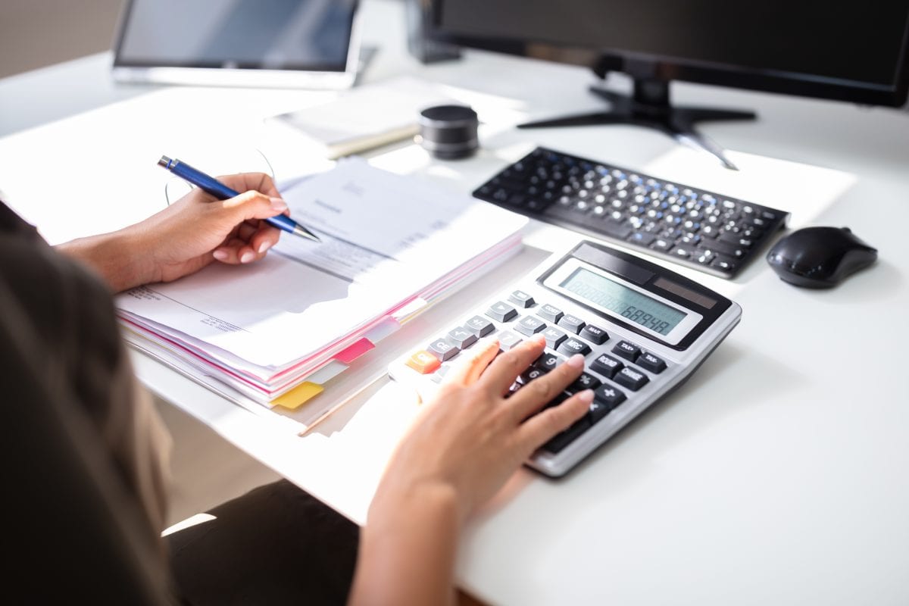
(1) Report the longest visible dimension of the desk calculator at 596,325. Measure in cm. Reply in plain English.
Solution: About 21.0 centimetres, I think.
